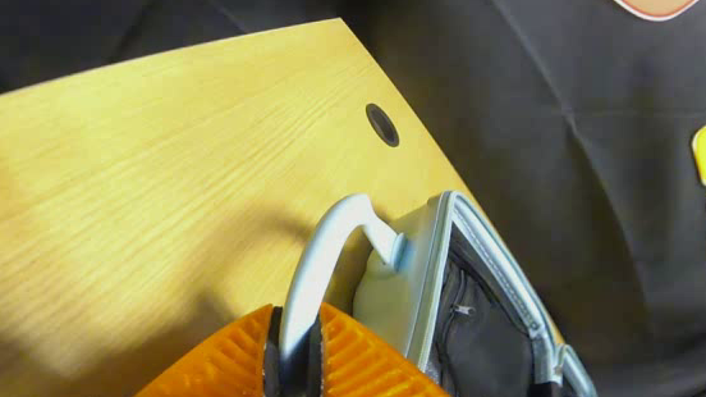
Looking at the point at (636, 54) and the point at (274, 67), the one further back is the point at (636, 54).
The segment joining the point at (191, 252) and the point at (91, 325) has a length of 5.3 cm.
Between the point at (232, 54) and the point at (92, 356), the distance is 20.7 cm.
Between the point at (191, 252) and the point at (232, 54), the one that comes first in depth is the point at (191, 252).
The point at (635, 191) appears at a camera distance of 50.2 cm.
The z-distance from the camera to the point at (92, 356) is 9.5 cm.
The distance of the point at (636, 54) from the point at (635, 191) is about 21.9 cm.
